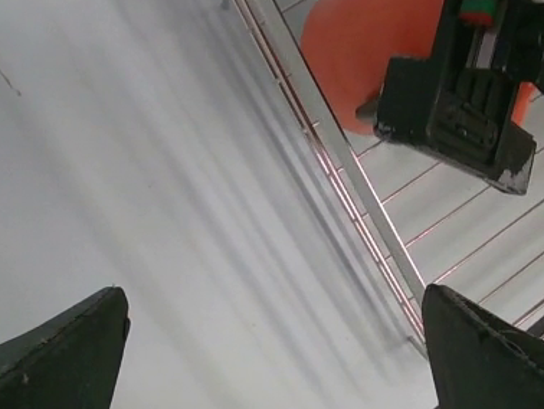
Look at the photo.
From the viewpoint of this photo, the orange mug at [383, 20] is 9.7 in away.
Pixel [431, 323] lies at roughly 5.5 in from the camera.
The estimated depth of pixel [298, 154] from the camera is 12.9 in.
Pixel [98, 238] has a depth from the camera of 11.7 in.
The orange mug at [383, 20] lies at a distance from pixel [298, 154] of about 4.0 in.
From where the picture was taken, pixel [153, 277] is about 12.1 in away.
In camera coordinates, pixel [274, 392] has a depth of 13.1 in.
